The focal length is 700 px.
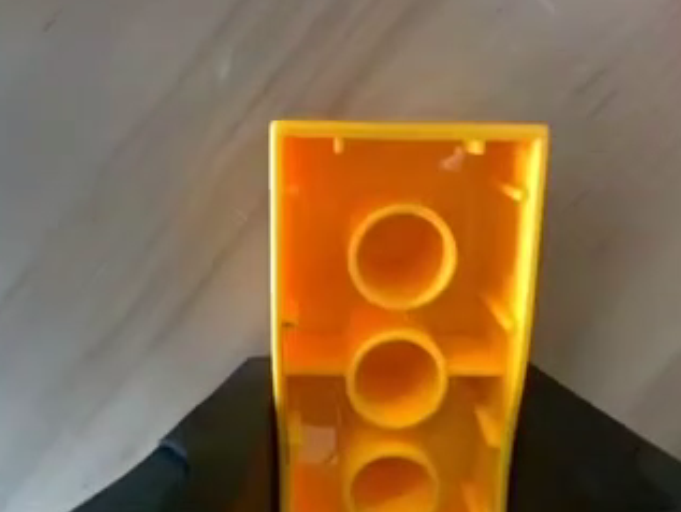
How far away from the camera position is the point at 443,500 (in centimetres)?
9.3

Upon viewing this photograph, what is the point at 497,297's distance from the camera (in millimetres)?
90

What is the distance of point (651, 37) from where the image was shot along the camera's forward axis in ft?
0.338

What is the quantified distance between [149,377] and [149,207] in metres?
0.028

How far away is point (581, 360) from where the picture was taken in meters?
0.114

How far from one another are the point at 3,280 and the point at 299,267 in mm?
53

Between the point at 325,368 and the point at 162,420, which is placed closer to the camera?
the point at 325,368

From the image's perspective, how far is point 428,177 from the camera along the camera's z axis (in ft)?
0.287

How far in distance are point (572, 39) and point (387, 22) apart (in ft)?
0.089

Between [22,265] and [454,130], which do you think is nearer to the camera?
[454,130]

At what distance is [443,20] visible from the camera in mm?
102

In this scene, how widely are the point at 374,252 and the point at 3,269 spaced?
62 mm

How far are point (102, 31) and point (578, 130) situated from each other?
7.2 cm

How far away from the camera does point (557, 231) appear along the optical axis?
0.356 feet

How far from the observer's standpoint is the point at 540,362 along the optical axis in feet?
0.372

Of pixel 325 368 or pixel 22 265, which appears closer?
pixel 325 368

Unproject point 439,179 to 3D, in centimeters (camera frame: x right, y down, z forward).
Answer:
(1.2, -0.9, 8.8)

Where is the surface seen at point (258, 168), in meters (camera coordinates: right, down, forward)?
(-0.013, -0.013, 0.108)

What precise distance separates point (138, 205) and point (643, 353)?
8.4 centimetres

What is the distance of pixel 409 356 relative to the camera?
8.9 cm

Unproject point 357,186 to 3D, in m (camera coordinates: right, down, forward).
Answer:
(0.002, -0.009, 0.087)
